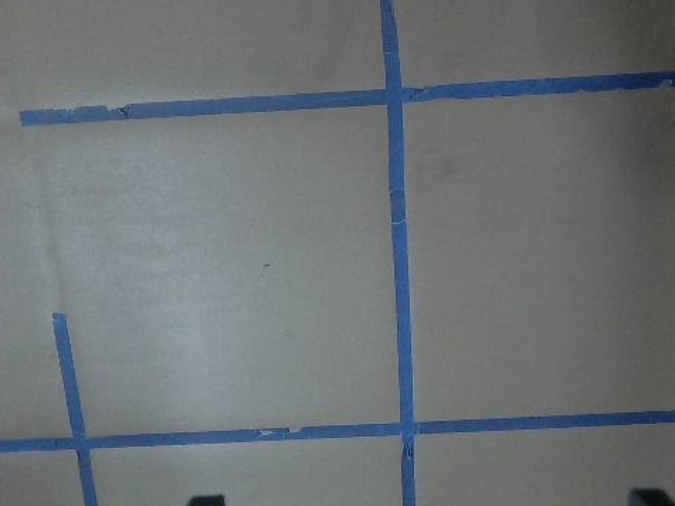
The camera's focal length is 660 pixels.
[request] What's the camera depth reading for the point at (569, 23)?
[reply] ~41.5 centimetres
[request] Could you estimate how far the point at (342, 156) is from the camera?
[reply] ~44.3 centimetres
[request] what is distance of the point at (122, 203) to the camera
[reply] ~45.9 centimetres
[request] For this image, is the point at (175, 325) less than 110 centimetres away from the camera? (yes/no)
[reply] yes
